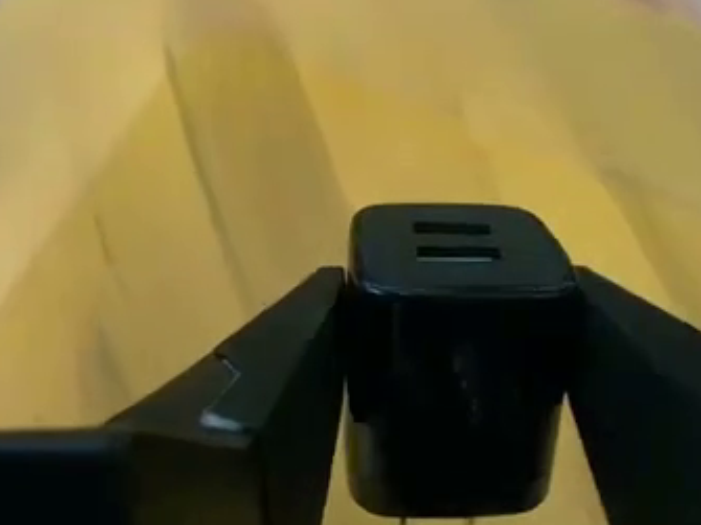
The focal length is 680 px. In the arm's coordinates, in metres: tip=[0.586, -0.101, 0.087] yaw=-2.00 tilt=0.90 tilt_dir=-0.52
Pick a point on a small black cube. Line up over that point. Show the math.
Small black cube: pixel (461, 352)
Going straight down, the gripper lands at: (467, 304)
Gap right in the image ~ -0.004 m
Gap up in the image ~ -0.013 m
Image right, in the arm's axes = (cos(yaw), sin(yaw)) = (cos(-2.00), sin(-2.00)) = (-0.416, -0.909)
Image up, in the arm's axes = (-sin(yaw), cos(yaw)) = (0.909, -0.416)
Move = gap right * image right + gap up * image up = -0.004 * (-0.416, -0.909) + (-0.013) * (0.909, -0.416) = (-0.010, 0.009) m
New position = tip + move = (0.586, -0.101) + (-0.010, 0.009) = (0.576, -0.092) m
Distance to move = sqrt((-0.010)**2 + 0.009**2) = 0.013 m
Lined up already (within 0.02 m)? 0.013 < 0.02, so yes
